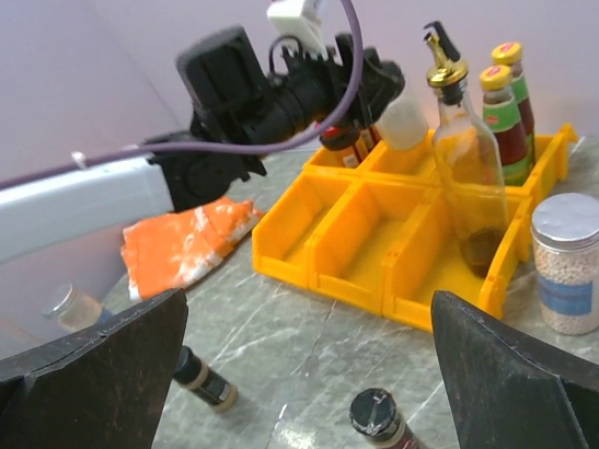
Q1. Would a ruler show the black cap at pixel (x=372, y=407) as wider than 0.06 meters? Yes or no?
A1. No

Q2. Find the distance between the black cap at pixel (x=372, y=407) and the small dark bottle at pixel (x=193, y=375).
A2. 0.236 meters

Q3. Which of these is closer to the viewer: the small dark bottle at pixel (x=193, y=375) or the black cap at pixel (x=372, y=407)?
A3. The black cap

